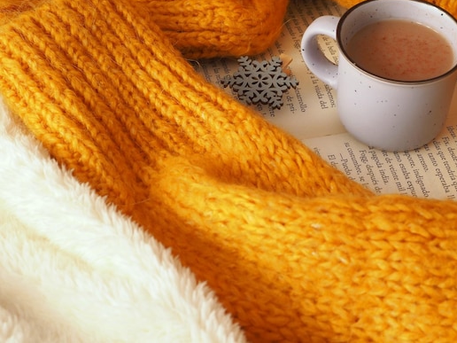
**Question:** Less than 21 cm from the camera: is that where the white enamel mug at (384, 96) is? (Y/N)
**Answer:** N

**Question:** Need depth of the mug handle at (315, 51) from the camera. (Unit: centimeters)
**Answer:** 45.9 cm

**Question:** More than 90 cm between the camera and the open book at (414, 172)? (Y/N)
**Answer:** N

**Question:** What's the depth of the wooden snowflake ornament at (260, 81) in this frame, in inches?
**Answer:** 18.4 in

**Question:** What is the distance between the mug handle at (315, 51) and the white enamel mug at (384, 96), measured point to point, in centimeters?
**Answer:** 5.4 cm

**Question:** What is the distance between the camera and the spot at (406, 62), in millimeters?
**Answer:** 435 mm

